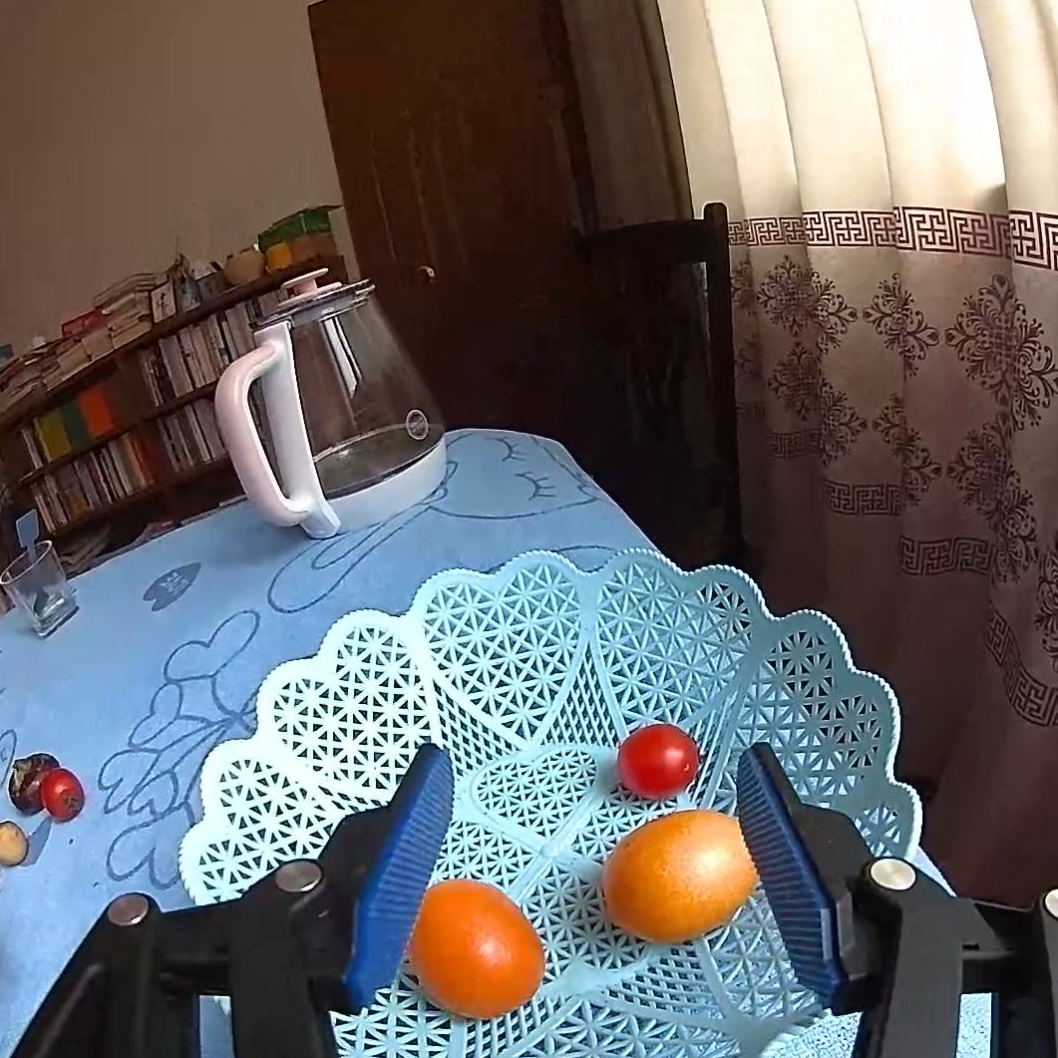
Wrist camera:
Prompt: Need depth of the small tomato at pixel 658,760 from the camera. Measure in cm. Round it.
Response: Roughly 20 centimeters.

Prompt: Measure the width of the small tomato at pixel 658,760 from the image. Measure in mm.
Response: About 28 millimeters.

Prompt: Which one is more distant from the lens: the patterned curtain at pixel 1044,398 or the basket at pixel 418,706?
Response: My answer is the patterned curtain.

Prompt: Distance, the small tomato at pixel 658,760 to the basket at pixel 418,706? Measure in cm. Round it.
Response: I get 10 centimeters.

